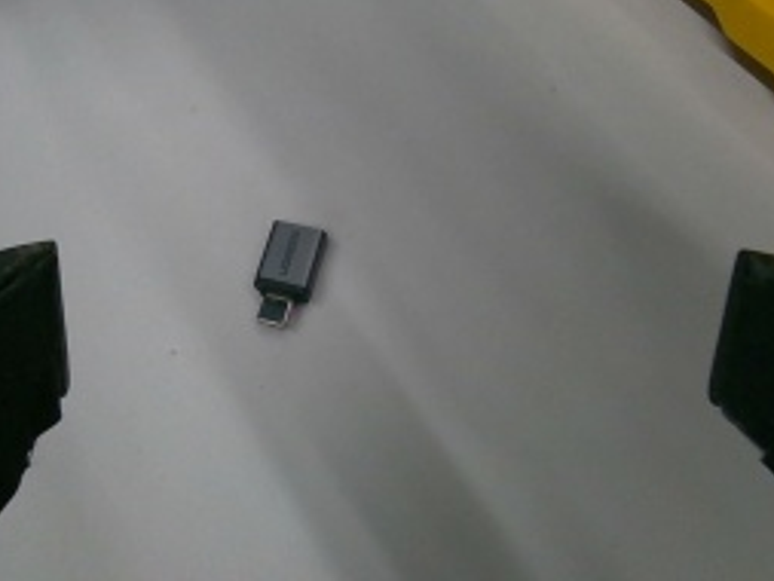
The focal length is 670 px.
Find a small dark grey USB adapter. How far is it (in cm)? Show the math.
Pixel: (295, 243)
Edge pixels: (271, 325), (300, 229)
Size in pixels = √((300 - 271)² + (325 - 229)²) = 100 px
Physical size ≈ 2.6 cm
Distance from the camera = focal length · physical size / size in pixels = 670 · 2.6 / 100 = 17.4 cm
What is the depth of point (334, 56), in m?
0.203
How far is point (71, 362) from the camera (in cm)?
17.2
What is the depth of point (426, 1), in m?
0.208
